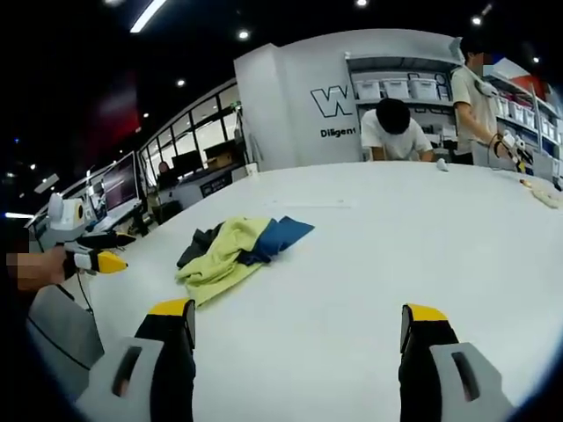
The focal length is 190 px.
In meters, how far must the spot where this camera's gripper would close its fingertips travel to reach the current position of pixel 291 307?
0.112

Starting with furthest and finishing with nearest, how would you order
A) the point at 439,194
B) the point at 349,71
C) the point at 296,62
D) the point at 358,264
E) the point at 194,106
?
the point at 194,106, the point at 296,62, the point at 349,71, the point at 439,194, the point at 358,264

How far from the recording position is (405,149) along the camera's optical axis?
3.369ft

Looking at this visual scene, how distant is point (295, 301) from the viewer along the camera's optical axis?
9.04 inches

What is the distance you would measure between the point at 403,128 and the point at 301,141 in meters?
1.985

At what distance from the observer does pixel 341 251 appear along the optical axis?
308mm

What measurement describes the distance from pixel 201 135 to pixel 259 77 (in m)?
2.350

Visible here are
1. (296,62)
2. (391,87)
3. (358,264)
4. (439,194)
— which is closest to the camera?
(358,264)

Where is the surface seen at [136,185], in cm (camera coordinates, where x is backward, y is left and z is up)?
(-62.0, 71.1, 16.0)

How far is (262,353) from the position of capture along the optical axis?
0.165 meters

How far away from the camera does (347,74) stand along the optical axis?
6.368ft

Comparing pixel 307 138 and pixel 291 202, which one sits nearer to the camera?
pixel 291 202

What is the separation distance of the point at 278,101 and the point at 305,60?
2.761 feet

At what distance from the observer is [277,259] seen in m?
0.323

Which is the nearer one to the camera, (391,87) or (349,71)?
(391,87)

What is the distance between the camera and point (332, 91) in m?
2.148

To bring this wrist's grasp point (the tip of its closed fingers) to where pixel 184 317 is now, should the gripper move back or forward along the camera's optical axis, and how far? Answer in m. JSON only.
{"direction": "back", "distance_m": 0.055}

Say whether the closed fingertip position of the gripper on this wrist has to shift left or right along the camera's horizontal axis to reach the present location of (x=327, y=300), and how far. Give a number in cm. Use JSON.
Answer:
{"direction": "right", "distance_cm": 3.4}

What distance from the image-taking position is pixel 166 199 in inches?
97.63

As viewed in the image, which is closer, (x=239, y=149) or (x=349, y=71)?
(x=349, y=71)

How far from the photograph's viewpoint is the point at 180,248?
1.429 feet

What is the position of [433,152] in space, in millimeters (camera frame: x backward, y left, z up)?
(-911, -930, 446)

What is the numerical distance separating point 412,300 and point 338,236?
0.196 m

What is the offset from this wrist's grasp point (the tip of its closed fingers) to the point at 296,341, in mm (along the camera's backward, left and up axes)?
(-47, 6, -79)

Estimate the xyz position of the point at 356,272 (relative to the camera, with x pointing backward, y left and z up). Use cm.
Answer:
(-25.5, -9.5, -7.8)

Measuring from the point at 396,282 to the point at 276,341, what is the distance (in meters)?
0.172

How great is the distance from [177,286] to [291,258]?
229 millimetres
